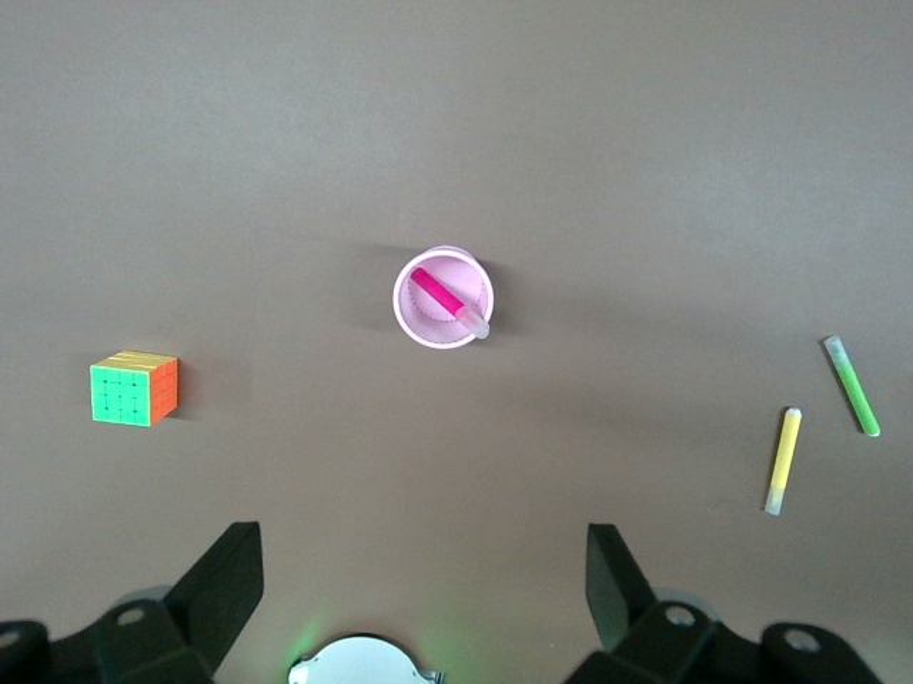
Which way must you shift to be aligned with the pink marker at 422,278: left or right?
left

Give the vertical distance between the gripper's pointing direction and the pink cup at 425,321 in the hand-mounted camera view. Round it. Say it as you would aloud.
five centimetres up

Going 20 centimetres along the direction the fingers point: short of the pink cup at 425,321 still?
yep

how far forward must the claw go to be level with the pink marker at 422,278
Round it. Say it as you would aloud.
forty centimetres

